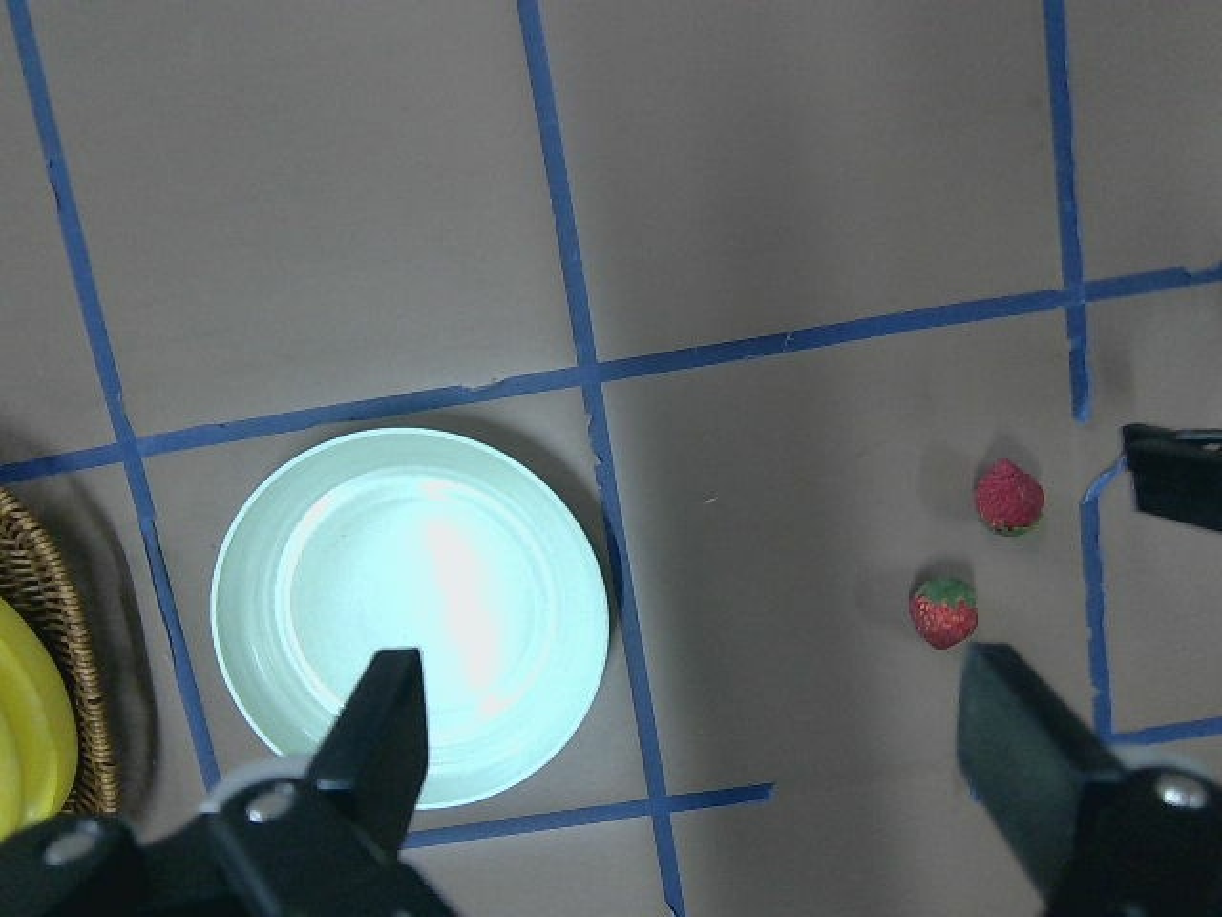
- Does a 8 cm opening suffice to grasp the strawberry at 940,606 across its width? Return a boolean.
- true
